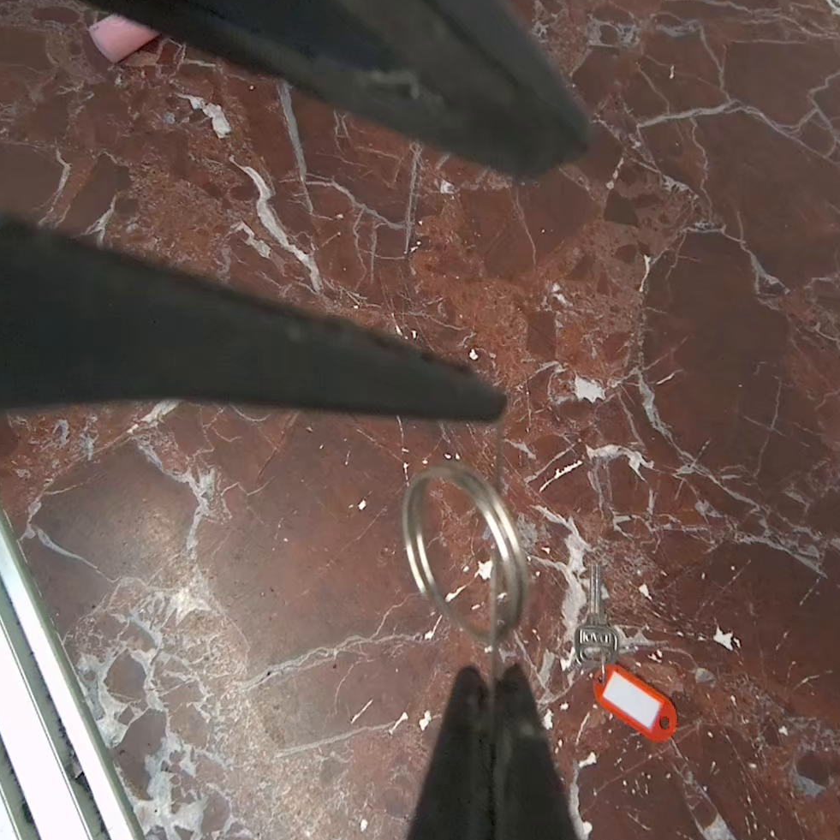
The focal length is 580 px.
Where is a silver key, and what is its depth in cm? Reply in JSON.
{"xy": [598, 635], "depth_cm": 33.4}
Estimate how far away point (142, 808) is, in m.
0.309
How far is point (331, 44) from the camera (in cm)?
6.7
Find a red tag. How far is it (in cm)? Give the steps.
Position in the image: (627, 696)
Opposite edges: (601, 679), (674, 729)
Apparent size = sqrt((674 - 601)^2 + (729 - 679)^2) = 88 px
Real size ≈ 4.6 cm
Distance = focal length * real size / apparent size = 580 * 4.6 / 88 = 30.3 cm
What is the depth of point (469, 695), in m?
0.086
